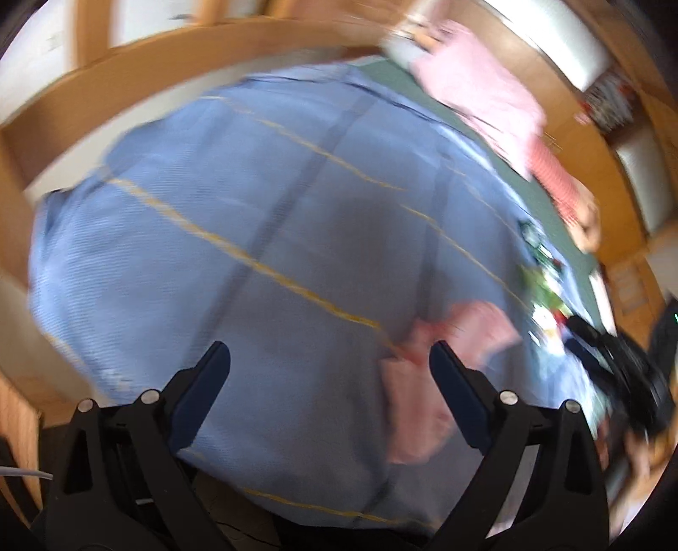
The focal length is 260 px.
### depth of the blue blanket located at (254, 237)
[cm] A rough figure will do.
The blue blanket located at (254, 237) sits about 19 cm away.

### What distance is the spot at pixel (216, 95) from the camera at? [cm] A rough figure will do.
That's 25 cm.

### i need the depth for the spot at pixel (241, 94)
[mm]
Estimated at 263 mm.

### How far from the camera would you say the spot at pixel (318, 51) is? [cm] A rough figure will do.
The spot at pixel (318, 51) sits about 38 cm away.

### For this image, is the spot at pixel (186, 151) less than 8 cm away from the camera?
No.

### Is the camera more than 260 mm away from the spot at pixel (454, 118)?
Yes.

